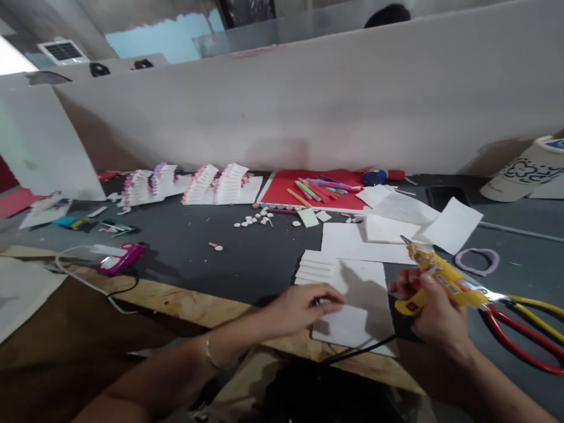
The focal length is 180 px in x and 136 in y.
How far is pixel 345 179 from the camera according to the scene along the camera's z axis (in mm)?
592

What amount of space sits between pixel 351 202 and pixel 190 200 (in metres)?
0.523

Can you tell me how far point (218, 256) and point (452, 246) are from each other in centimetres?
51.9

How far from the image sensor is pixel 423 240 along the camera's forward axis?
15.38 inches

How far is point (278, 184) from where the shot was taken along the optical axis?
0.626m

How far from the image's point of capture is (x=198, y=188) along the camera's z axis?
0.650m

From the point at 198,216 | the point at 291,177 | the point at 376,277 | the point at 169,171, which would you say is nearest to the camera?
the point at 376,277

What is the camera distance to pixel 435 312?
221 mm

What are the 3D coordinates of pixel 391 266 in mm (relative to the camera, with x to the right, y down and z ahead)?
(224, 147, 374)

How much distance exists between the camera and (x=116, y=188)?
83.6 centimetres

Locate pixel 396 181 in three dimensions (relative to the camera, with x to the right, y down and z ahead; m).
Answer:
(0.351, -0.121, 0.570)

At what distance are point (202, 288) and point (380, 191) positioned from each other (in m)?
0.561

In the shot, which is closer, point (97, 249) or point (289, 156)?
point (97, 249)

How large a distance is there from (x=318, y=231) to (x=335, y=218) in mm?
68

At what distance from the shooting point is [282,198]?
56.6 cm

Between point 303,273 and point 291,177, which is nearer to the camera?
point 303,273

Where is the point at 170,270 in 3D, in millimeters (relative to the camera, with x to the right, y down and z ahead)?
(-274, 190, 446)

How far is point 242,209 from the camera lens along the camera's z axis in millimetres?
564

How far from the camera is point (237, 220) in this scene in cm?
53.2

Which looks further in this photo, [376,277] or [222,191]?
[222,191]

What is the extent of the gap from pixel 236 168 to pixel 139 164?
493 millimetres

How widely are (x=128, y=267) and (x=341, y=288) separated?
50.0 cm

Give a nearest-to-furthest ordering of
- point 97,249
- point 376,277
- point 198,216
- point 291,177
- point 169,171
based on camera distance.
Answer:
1. point 376,277
2. point 97,249
3. point 198,216
4. point 291,177
5. point 169,171
